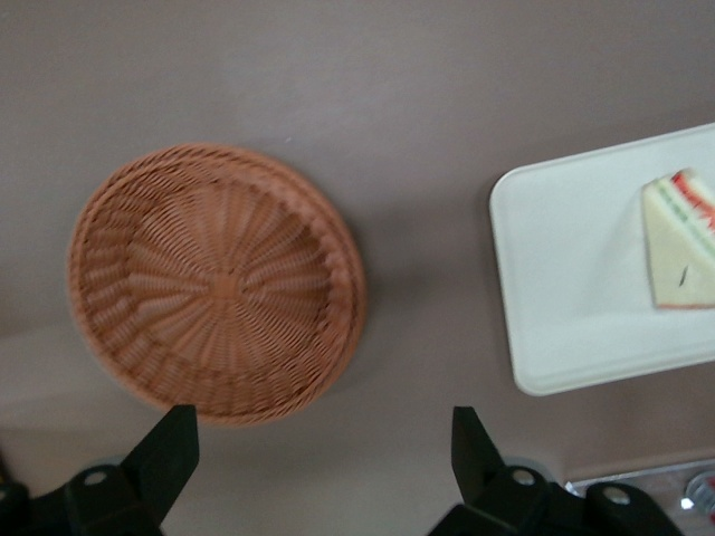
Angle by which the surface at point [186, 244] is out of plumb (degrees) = 85
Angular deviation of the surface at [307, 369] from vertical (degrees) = 35
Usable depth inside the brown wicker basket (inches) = 2
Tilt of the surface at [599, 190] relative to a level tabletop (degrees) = 0
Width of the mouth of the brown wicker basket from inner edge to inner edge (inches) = 11
